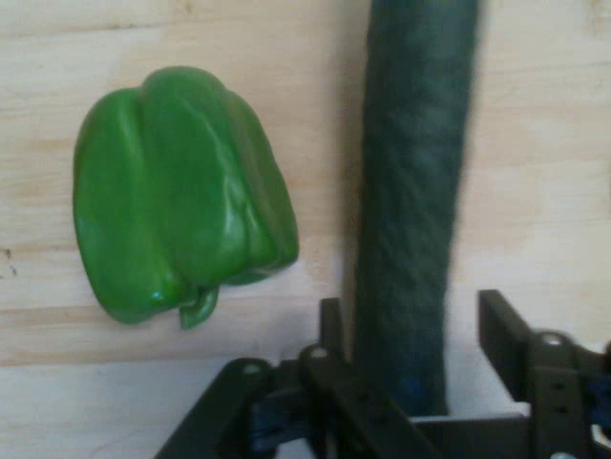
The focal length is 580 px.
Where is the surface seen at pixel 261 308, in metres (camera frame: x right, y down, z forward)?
(-0.019, 0.033, 0.242)

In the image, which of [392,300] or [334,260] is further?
[334,260]

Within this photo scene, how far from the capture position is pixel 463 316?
237 mm

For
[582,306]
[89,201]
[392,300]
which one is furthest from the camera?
[582,306]

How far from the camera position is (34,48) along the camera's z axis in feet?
0.840

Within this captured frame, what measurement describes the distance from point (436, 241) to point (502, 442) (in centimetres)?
10.6

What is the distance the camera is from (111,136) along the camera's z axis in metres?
0.191

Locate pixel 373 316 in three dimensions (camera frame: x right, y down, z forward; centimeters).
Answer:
(2.5, 3.2, 21.2)

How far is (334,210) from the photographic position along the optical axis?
24.2 centimetres

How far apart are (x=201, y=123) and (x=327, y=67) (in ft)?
0.262

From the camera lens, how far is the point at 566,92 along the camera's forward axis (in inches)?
9.48

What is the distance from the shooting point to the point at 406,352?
0.207 metres

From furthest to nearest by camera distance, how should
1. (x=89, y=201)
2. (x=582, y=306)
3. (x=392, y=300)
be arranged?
(x=582, y=306) > (x=392, y=300) > (x=89, y=201)

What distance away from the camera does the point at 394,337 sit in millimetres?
208

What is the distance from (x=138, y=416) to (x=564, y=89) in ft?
0.732

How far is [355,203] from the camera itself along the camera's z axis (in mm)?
242

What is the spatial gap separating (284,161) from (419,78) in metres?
0.072

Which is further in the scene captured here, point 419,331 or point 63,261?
point 63,261

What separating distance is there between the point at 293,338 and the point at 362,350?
35 millimetres

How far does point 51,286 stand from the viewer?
24.9 centimetres

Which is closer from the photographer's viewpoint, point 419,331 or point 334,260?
point 419,331

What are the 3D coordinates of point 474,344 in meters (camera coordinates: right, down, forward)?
(0.068, 0.047, 0.236)

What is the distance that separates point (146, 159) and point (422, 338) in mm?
114
